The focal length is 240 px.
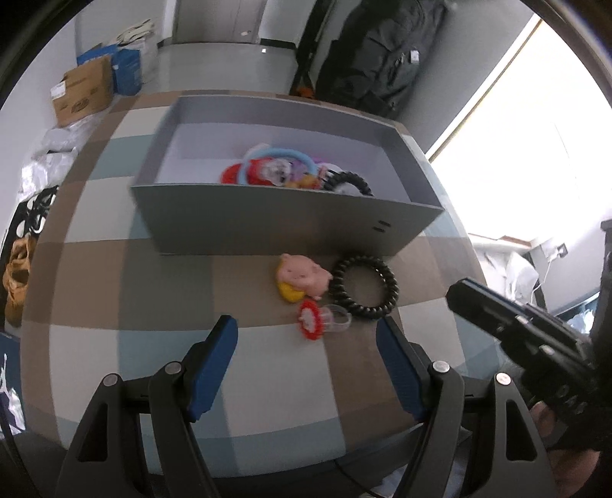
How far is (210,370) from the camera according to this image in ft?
0.25

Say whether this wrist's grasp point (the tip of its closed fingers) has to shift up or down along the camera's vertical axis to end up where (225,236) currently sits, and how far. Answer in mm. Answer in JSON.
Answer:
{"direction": "up", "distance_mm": 49}

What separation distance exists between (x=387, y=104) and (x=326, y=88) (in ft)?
0.58

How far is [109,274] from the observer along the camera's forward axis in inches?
4.51

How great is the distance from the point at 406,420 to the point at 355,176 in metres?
0.18

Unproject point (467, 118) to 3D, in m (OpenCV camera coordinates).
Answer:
(0.310, -0.273, 0.307)

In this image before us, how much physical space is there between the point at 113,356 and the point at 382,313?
0.577 feet

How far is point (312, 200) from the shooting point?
111 mm

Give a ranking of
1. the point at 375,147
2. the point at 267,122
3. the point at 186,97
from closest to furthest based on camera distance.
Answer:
the point at 186,97 → the point at 267,122 → the point at 375,147

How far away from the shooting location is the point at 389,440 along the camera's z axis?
0.381 feet

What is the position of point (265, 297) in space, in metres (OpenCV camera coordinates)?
(-0.024, 0.022, 0.142)

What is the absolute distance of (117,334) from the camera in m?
0.10

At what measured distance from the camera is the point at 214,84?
98.0 centimetres

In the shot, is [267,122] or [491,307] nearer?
[491,307]

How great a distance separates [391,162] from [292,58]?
6.933ft

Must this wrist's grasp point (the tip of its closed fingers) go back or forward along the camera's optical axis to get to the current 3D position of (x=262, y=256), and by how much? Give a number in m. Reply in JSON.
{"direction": "forward", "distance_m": 0.023}

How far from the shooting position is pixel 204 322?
12.4cm

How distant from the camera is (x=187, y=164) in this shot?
16.8 centimetres

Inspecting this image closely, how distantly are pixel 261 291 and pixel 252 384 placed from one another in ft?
0.19

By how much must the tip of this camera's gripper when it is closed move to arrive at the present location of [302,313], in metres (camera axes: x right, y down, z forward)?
(-0.001, -0.005, 0.004)

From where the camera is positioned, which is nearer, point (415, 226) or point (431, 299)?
point (415, 226)

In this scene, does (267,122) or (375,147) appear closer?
(267,122)

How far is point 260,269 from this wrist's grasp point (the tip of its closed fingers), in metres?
0.04

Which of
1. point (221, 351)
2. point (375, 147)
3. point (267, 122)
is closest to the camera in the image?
point (221, 351)

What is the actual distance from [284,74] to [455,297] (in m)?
1.73

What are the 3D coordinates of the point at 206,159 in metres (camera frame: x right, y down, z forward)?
(-0.084, -0.086, 0.175)

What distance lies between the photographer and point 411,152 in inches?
6.25
